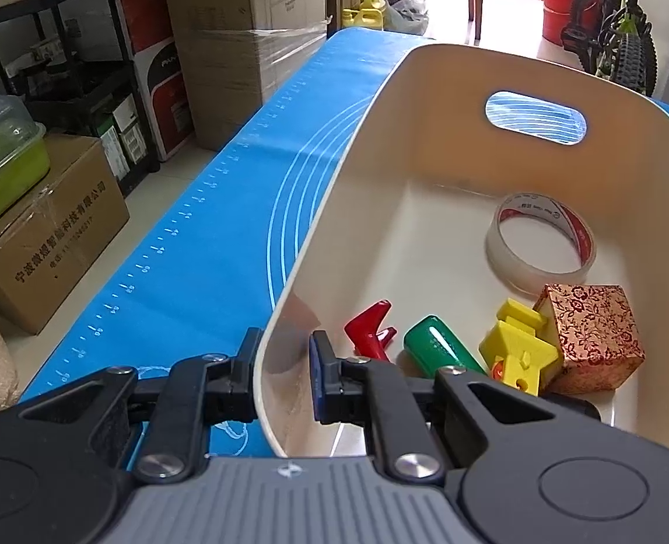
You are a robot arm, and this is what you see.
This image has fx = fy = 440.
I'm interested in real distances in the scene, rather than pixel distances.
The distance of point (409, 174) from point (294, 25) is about 813 mm.
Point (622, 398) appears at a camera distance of 210 mm.
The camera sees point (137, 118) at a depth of 948 mm.
